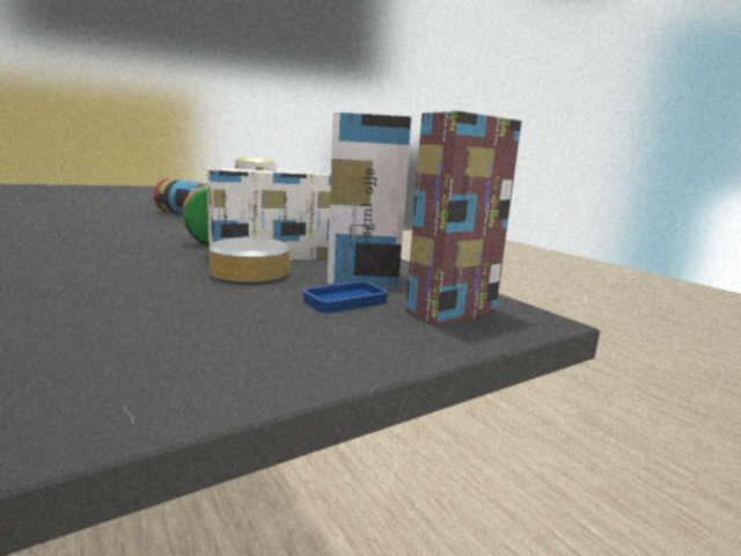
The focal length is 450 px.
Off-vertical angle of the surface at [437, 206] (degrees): 0°
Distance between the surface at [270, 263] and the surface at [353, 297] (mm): 110 mm
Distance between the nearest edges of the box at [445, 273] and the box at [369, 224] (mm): 65 mm
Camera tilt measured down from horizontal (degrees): 15°
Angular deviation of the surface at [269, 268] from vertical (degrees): 0°
